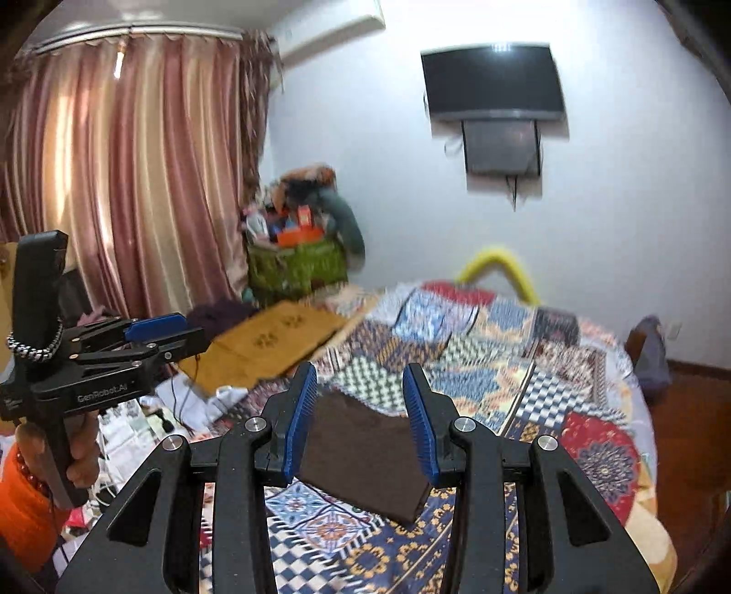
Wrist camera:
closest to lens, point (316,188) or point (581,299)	Point (581,299).
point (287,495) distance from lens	0.3 m.
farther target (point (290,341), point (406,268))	Point (406,268).
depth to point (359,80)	1.4 m.
